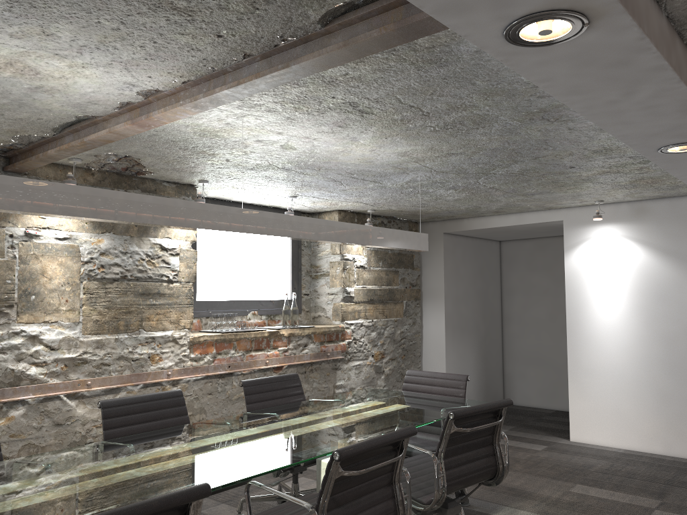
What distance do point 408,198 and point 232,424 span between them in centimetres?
263

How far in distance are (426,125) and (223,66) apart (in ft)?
3.64

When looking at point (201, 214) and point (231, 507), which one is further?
point (231, 507)

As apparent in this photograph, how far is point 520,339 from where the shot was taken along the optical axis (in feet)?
23.7

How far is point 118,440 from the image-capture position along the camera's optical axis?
8.67ft

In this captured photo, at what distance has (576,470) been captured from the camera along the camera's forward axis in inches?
179

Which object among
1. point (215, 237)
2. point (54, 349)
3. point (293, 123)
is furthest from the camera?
point (215, 237)

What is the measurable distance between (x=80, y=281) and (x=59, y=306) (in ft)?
0.63

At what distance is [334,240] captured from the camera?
3143 millimetres

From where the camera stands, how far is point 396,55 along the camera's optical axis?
201cm

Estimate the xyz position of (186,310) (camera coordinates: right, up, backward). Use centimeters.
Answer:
(-111, -37, -422)

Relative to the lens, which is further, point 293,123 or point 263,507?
point 263,507

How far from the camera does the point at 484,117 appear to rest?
8.88ft

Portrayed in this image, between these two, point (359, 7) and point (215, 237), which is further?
point (215, 237)

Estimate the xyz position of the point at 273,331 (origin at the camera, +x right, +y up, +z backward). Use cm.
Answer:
(-57, -60, -480)

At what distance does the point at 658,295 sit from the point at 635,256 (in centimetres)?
38

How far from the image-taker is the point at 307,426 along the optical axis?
2.90 metres

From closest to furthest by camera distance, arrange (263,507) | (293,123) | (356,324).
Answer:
(293,123) < (263,507) < (356,324)

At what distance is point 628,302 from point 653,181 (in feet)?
4.29

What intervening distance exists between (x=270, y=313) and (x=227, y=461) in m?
3.04

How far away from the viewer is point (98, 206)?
2159 mm

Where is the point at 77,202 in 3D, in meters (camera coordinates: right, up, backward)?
(-0.94, 0.20, -2.10)

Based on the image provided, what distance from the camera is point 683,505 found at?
12.3ft
